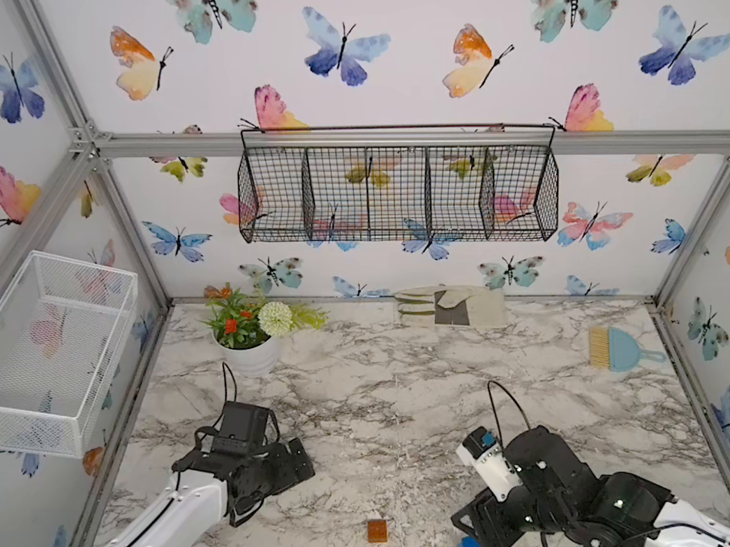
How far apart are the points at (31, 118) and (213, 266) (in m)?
0.43
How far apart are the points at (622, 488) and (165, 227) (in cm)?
100.2
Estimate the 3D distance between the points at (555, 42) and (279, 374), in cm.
78.3
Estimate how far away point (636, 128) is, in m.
0.95
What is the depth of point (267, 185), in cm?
99.9
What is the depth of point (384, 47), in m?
0.85
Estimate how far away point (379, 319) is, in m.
1.21
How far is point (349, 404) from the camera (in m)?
1.05
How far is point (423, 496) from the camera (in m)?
0.93
